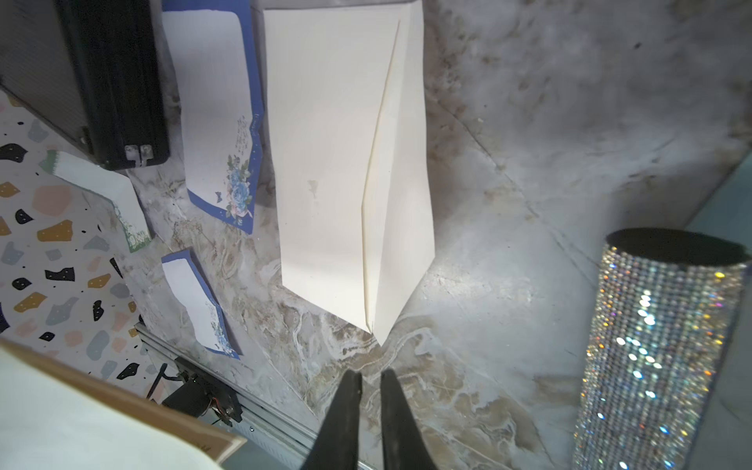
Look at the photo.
With respect to the fingers, the envelope at <346, 105> is located on the left.
Counting only the direction the gripper points, the envelope at <346, 105> is ahead of the jaw tips by 12.8 centimetres.
In the gripper's frame, the envelope at <346, 105> sits relative to its pointing line, up or down, at 8.1 centimetres up.
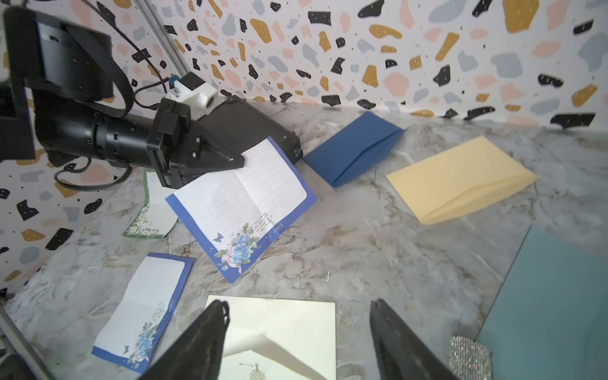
With respect to the fingers, the envelope at <362, 144> is located on the right.
Counting only the direction the gripper points, the paper at <471, 176> is ahead of the jaw tips by 30.3 centimetres.
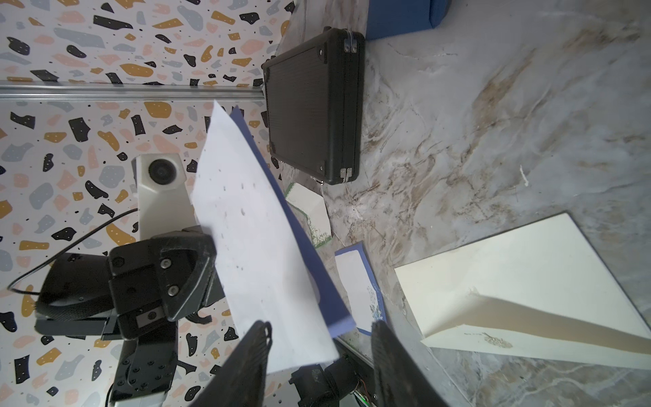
With respect to the fingers, the paper at <523, 293> is located on the right.
Counting only the direction the gripper points, the paper at <523, 293> is ahead of the jaw tips by 9.8 centimetres.
